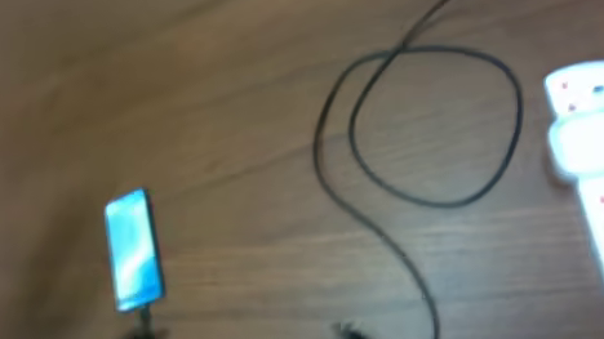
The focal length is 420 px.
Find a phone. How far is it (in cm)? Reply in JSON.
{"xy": [130, 232], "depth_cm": 58.1}
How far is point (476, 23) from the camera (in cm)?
44.9
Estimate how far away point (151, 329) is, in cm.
53.6
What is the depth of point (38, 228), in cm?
67.8
